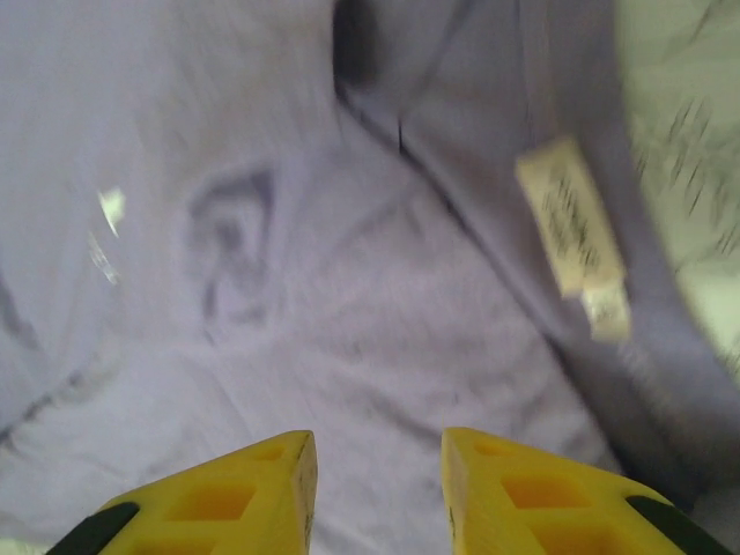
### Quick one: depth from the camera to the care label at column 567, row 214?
approx. 12.5 centimetres

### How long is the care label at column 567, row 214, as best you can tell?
approx. 5.8 centimetres

